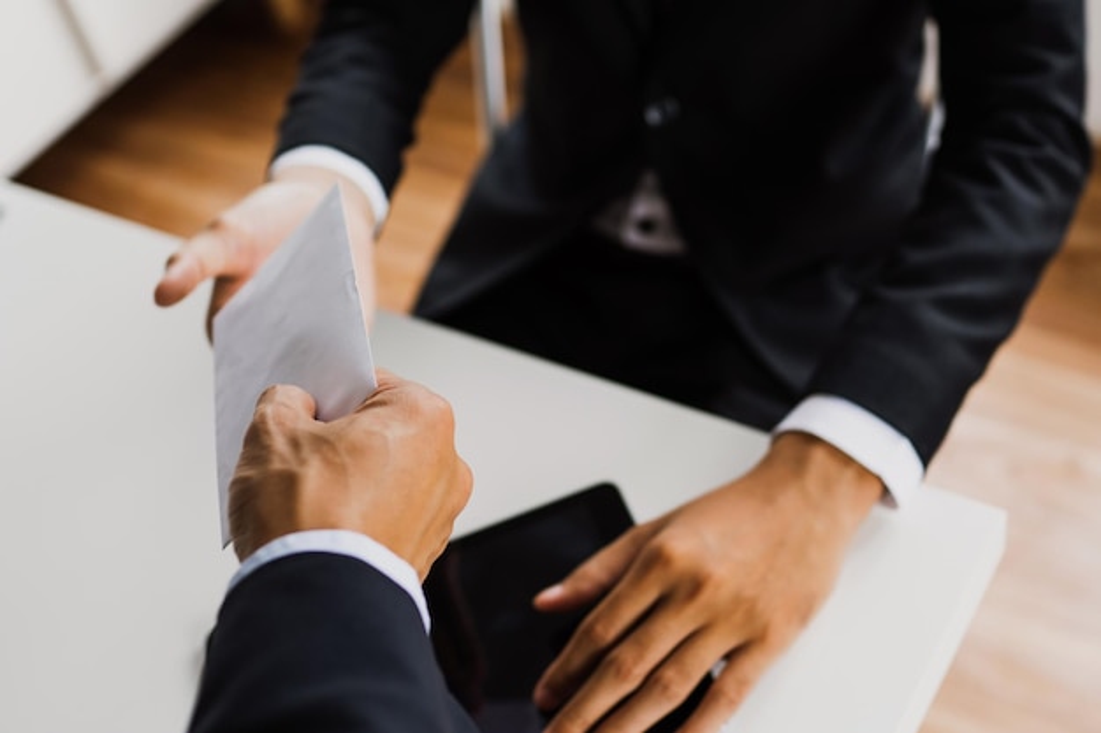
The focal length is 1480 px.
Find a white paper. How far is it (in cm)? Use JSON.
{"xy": [292, 334], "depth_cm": 71.5}
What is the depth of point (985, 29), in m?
0.998
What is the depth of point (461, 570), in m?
0.838
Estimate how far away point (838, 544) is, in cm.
84.3
